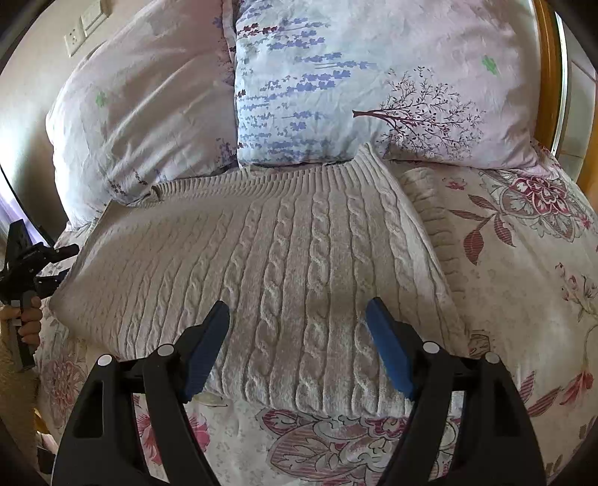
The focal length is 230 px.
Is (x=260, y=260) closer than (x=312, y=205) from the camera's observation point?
Yes

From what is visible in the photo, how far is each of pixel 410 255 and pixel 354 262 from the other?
0.036 metres

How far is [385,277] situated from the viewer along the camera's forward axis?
4.92 inches

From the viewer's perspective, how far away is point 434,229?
0.151 metres

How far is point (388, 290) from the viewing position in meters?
0.119

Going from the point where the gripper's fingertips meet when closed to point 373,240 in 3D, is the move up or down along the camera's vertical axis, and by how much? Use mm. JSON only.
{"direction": "up", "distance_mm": 38}

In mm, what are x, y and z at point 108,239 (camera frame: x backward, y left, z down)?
(-239, 263, -6)

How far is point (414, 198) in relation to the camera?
165 mm

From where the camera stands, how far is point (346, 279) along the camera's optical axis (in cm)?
13.0

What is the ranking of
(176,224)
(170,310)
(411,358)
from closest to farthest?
1. (411,358)
2. (170,310)
3. (176,224)

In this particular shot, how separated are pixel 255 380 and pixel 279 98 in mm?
243

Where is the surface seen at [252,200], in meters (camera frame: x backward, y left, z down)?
(-0.212, 0.043, -0.040)

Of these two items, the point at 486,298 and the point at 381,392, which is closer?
the point at 381,392

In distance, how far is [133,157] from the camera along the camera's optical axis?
25.3 cm

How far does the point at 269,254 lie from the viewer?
6.10 inches

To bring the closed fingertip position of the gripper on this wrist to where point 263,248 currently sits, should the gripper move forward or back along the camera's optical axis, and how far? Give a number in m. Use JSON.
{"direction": "forward", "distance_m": 0.030}

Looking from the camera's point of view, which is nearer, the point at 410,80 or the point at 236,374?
the point at 236,374

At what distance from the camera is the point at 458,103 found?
5.90 inches

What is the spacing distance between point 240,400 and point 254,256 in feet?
0.308

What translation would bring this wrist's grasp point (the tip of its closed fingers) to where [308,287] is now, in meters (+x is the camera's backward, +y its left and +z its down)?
(-0.002, -0.005, -0.011)

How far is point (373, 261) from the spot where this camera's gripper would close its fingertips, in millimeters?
51

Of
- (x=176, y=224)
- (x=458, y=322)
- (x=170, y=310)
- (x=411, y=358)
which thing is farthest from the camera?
(x=176, y=224)

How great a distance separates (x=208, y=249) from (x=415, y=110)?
0.222 meters

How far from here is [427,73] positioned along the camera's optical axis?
5.76 inches

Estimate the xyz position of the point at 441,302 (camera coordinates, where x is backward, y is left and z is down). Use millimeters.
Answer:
(-104, -77, 32)

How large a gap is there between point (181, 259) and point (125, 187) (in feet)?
0.788

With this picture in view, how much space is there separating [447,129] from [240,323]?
24.1cm
